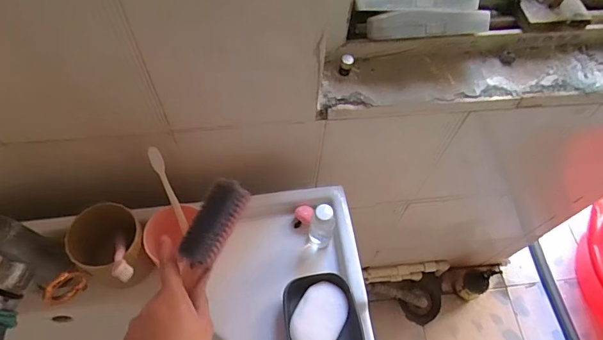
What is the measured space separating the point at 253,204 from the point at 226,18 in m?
0.26

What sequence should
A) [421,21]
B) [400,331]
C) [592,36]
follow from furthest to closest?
[400,331] → [592,36] → [421,21]

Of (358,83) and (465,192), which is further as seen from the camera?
(465,192)

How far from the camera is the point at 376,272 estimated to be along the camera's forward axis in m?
1.23

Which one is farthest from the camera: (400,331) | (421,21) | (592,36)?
(400,331)

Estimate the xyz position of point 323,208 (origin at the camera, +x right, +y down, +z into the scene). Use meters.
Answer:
(0.027, 0.048, 0.508)

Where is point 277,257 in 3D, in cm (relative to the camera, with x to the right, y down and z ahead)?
(-3.3, 12.1, 56.9)

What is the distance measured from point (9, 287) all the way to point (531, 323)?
138.0cm

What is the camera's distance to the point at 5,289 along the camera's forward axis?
0.46m

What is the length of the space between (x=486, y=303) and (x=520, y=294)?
0.394 ft

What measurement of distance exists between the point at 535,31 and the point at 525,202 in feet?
3.08

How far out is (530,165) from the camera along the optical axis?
1255 millimetres

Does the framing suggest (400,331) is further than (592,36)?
Yes

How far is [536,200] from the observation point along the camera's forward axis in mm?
1294

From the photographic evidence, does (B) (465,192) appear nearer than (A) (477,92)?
No

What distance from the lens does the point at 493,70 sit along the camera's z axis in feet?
1.85

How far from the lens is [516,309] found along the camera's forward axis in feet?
4.29

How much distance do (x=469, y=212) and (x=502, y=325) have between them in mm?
361

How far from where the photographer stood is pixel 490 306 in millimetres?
1305

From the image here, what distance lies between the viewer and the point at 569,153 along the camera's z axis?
3.555 feet

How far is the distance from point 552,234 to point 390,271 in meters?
0.66

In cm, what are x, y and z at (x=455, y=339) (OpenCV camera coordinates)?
(47.3, 52.1, 126.4)

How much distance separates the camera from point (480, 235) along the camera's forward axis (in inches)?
51.83
